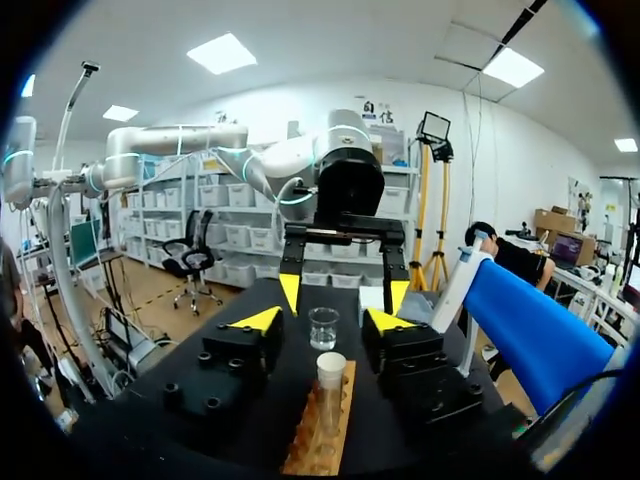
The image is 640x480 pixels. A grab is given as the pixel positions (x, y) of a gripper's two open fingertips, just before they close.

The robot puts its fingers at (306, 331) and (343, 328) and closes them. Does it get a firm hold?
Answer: Yes

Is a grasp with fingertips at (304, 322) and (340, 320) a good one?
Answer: Yes

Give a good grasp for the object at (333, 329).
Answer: [[304, 325], [343, 326]]

